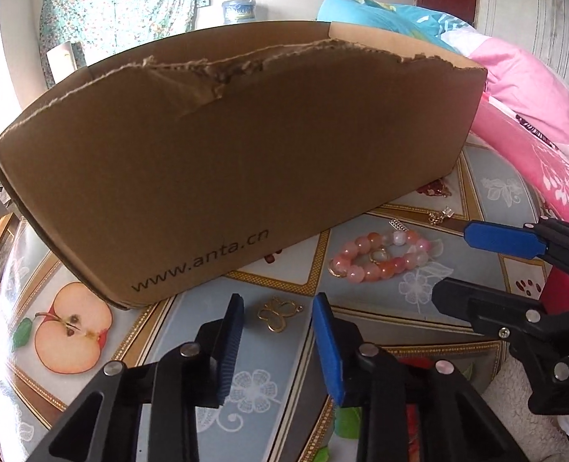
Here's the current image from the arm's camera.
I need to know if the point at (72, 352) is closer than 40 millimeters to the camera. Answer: no
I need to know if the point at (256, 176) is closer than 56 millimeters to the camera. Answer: no
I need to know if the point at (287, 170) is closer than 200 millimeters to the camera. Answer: yes
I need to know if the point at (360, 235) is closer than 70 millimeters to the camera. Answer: no
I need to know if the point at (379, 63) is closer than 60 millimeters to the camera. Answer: no
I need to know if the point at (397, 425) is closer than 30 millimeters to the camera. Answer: no
